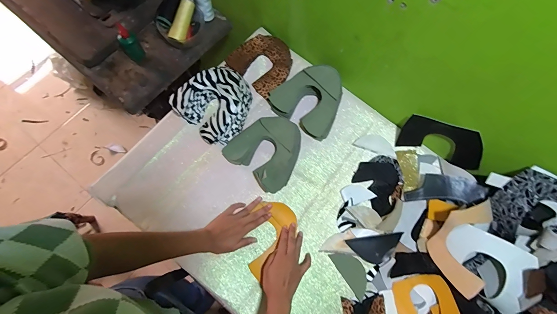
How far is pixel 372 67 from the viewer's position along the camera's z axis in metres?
0.664

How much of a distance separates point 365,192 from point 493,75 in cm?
34.5

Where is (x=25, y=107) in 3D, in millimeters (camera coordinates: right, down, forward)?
(-1262, -245, 1417)

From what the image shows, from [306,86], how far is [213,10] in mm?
356

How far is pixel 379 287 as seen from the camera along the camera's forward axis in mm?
629

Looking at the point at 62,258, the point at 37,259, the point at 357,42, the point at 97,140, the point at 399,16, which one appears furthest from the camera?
the point at 97,140

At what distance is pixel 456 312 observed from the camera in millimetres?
568

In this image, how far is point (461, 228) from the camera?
0.584 m

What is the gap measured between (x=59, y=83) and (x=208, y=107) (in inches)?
47.97

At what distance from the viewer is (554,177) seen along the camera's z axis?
0.538 m

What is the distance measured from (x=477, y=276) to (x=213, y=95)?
0.702 m

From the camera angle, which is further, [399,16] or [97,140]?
[97,140]

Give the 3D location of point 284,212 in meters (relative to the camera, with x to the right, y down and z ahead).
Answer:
(0.014, 0.129, 0.667)

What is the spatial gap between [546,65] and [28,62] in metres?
2.247

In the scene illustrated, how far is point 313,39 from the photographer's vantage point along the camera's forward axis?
2.341ft

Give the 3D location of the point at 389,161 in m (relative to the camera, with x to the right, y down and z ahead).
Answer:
(0.280, 0.011, 0.717)

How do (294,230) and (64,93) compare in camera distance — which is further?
(64,93)

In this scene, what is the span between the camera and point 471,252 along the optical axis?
0.575 m

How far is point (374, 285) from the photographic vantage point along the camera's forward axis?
633 mm

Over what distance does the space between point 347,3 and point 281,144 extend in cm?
32.8

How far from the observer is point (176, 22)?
2.429 ft

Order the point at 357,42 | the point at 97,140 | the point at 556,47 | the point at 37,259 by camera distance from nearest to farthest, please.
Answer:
the point at 37,259, the point at 556,47, the point at 357,42, the point at 97,140

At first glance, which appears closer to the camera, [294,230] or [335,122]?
[294,230]
